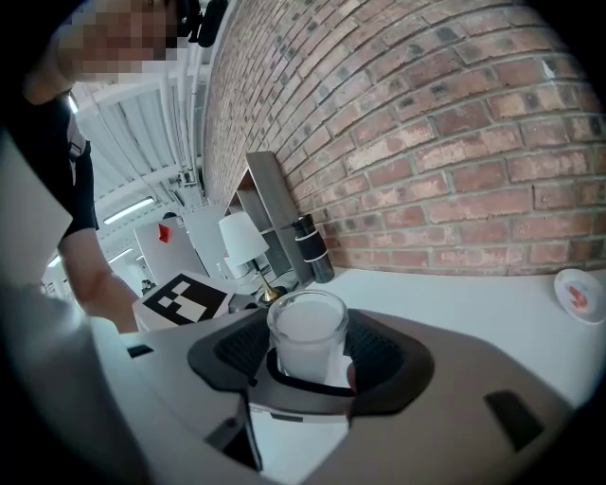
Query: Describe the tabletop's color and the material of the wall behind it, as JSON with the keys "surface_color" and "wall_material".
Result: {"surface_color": "white", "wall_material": "brick"}
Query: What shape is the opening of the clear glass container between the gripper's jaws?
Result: Round
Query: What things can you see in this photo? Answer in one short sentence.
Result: I can see a glass jar in the gripper, a table lamp, a black bottle-like container, a shelf, a box with a black and white marker, a small white dish and part of a person.
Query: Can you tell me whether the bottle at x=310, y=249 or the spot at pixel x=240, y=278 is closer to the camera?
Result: the bottle at x=310, y=249
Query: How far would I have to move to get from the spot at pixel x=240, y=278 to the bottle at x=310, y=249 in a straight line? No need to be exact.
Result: about 80 cm
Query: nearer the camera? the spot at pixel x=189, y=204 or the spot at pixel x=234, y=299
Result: the spot at pixel x=234, y=299
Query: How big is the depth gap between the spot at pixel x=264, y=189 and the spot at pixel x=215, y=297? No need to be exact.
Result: about 44 cm
